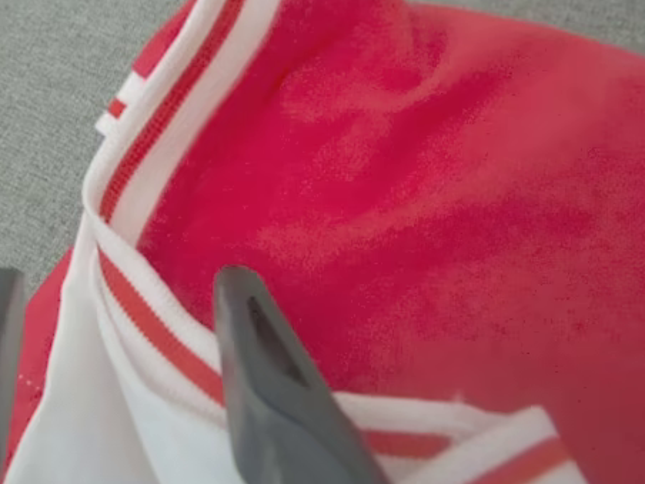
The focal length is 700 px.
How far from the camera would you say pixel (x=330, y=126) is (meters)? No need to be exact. 0.13 meters
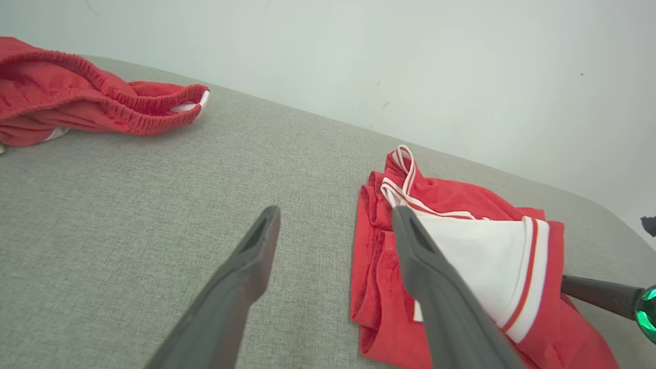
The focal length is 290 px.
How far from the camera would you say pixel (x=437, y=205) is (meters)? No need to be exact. 0.25 meters
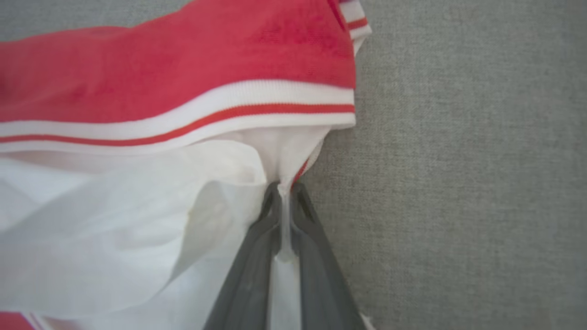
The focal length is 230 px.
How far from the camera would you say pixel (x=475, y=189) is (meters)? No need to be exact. 0.09 meters
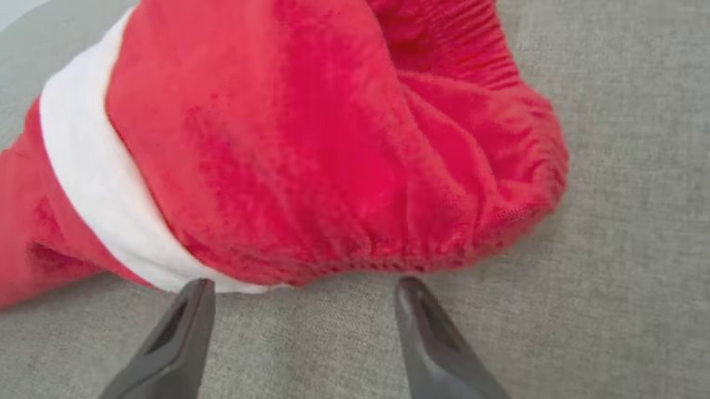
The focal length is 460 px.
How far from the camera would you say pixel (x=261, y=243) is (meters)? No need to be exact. 0.10 meters
